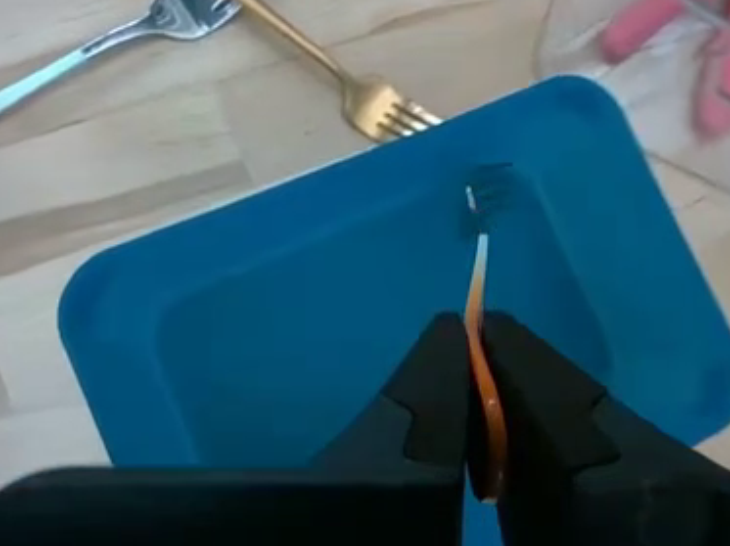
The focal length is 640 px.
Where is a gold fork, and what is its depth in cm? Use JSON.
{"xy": [388, 116], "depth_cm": 26.7}
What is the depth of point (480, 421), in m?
0.085
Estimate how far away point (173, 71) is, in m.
0.253
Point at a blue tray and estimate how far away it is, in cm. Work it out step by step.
Pixel: (327, 261)
Endpoints: (112, 457), (682, 238)
Span in pixels = √((682 − 112)² + (457 − 238)²) = 611 px
Real span ≈ 21.7 cm
Distance = focal length × real span ÷ span in pixels = 640 × 21.7 ÷ 611 = 22.7 cm
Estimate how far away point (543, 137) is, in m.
0.265
